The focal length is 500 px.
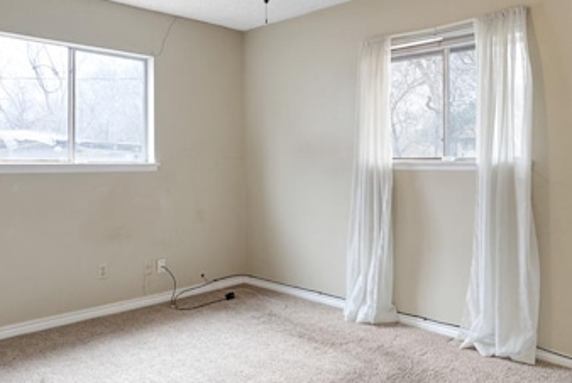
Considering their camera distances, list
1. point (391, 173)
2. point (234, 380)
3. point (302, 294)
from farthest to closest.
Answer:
1. point (302, 294)
2. point (391, 173)
3. point (234, 380)

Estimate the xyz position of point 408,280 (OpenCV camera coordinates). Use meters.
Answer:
(0.90, 0.63, 3.60)

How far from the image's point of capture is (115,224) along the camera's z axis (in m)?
4.05

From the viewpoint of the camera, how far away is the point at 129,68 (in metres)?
4.16

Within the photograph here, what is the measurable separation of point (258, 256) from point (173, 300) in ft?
2.92

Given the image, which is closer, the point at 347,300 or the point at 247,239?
the point at 347,300

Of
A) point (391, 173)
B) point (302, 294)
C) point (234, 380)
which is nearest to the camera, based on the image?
point (234, 380)

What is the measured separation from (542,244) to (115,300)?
314 centimetres

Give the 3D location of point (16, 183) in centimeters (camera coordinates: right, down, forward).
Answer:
(-182, -7, 353)

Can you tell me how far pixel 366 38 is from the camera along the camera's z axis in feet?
12.1

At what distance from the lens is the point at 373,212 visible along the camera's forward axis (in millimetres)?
3651

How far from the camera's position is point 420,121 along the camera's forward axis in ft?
11.5

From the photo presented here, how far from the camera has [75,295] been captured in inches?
152

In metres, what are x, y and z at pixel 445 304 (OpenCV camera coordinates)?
(1.10, 0.76, 3.39)

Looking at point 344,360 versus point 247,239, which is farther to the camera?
point 247,239

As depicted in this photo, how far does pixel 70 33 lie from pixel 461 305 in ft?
11.1

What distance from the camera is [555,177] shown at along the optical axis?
277cm

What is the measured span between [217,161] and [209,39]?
1129 mm

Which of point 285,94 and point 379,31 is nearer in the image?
point 379,31

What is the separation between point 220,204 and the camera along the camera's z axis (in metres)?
4.73

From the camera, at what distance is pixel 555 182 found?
9.10 ft

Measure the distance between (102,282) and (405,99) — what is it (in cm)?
269

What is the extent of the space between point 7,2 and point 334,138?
251cm
